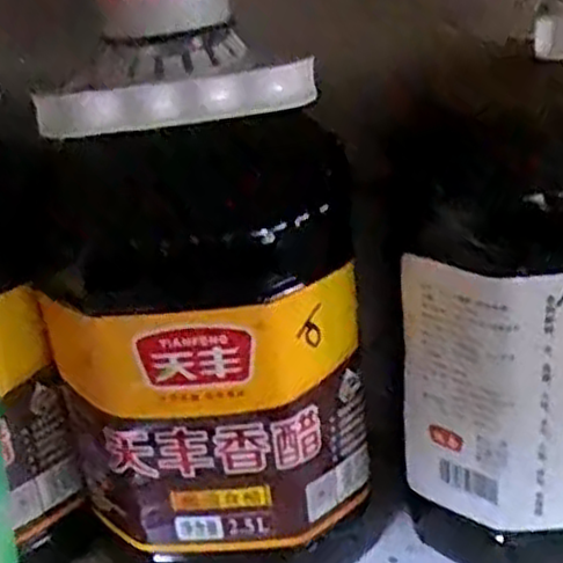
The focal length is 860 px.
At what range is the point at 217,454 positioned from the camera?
0.33 m

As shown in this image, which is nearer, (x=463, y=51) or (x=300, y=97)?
(x=300, y=97)

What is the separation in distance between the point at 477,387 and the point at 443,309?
31 mm

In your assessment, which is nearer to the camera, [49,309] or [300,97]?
[300,97]

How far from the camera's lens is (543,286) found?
0.944 feet

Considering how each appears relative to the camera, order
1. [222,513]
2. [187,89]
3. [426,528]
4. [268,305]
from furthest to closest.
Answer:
1. [426,528]
2. [222,513]
3. [268,305]
4. [187,89]

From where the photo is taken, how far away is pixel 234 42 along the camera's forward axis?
0.31m

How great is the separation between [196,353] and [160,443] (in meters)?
0.04

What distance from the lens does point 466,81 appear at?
32.6cm

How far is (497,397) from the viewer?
1.015ft

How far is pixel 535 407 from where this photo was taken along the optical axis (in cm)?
30.9

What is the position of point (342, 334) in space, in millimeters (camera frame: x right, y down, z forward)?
(23, 20, 326)

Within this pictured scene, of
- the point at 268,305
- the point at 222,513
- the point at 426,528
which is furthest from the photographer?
the point at 426,528

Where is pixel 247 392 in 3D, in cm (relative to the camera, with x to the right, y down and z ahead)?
(-1.3, 4.1, 31.3)

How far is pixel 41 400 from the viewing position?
13.97 inches

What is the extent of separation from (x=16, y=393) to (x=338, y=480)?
0.450 feet

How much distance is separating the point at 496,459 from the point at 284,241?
0.12 m

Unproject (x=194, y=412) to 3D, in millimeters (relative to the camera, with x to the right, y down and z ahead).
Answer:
(-33, 49, 317)

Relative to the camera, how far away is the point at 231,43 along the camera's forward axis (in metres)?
0.31

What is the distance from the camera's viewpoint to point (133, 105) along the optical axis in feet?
0.85

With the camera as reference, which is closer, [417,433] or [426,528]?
[417,433]

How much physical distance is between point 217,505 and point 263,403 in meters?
0.05

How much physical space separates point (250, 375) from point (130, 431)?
53 millimetres
